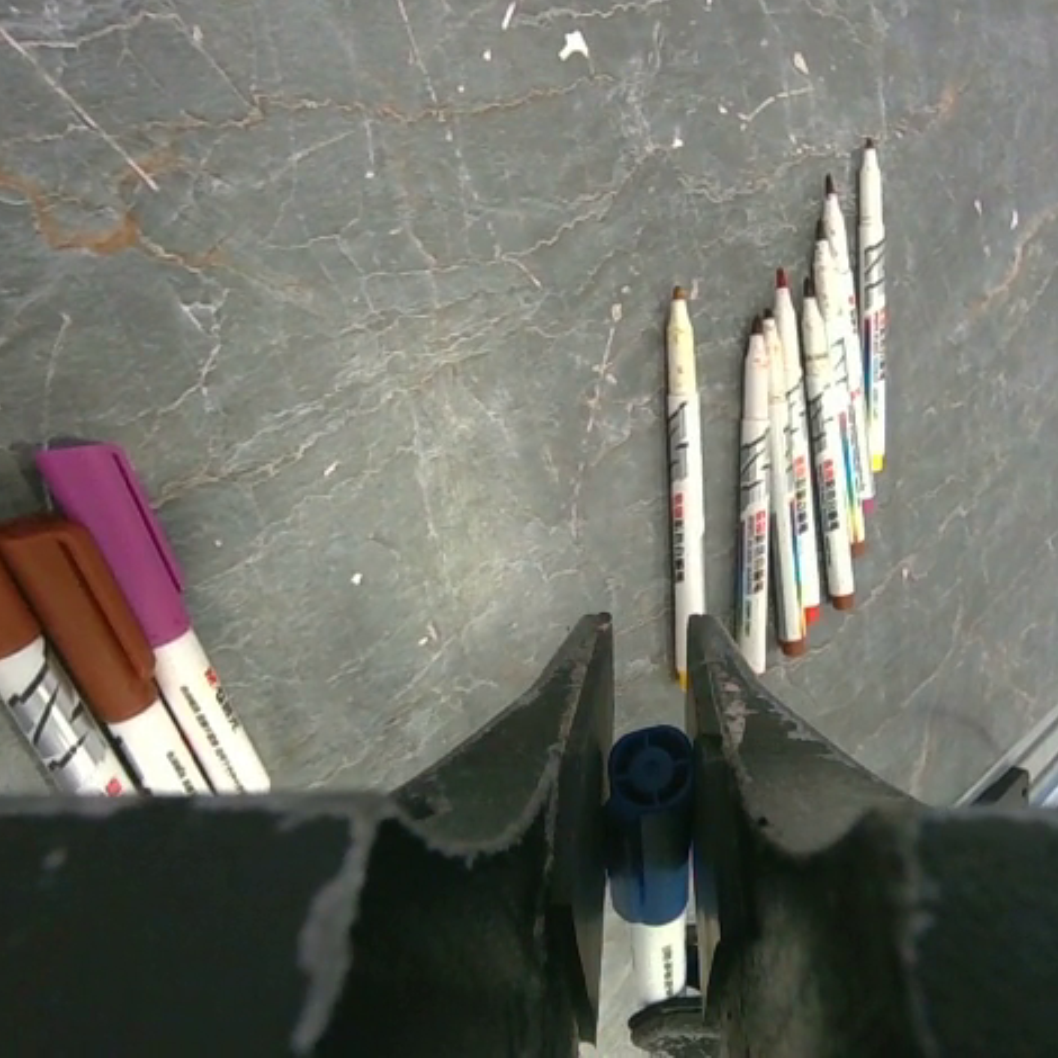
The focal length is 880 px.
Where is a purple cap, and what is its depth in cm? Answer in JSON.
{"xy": [91, 478], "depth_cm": 15.7}
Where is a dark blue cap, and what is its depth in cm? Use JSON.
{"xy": [651, 764], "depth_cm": 11.9}
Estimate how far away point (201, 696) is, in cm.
17.6
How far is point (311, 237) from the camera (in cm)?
19.3
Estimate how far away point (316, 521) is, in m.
0.201
